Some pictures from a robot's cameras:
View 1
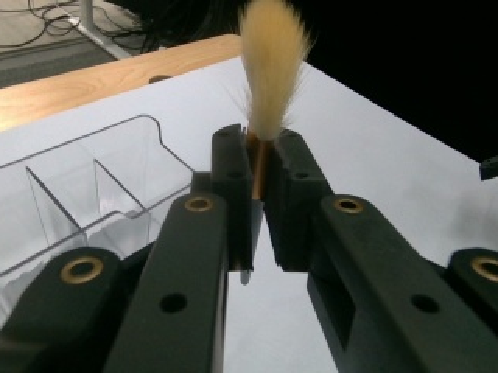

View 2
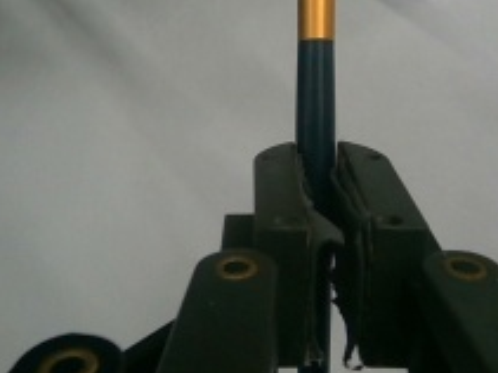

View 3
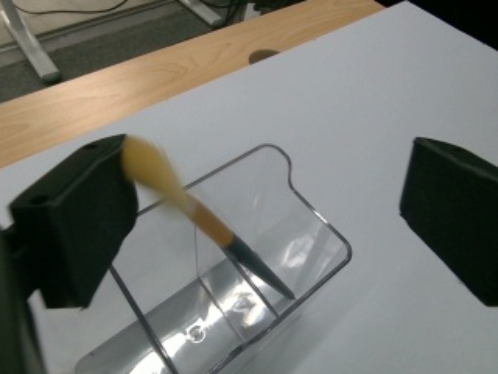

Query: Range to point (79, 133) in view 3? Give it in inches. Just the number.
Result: 12.0
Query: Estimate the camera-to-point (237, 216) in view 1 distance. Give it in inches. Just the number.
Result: 3.4
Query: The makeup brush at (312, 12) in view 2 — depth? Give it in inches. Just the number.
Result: 3.4
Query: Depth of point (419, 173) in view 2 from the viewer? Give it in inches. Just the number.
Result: 8.2
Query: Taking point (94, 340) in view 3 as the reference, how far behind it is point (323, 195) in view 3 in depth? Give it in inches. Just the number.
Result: 3.1
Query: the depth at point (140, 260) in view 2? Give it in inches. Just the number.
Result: 7.8
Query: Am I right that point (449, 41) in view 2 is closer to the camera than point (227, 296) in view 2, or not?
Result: Nope
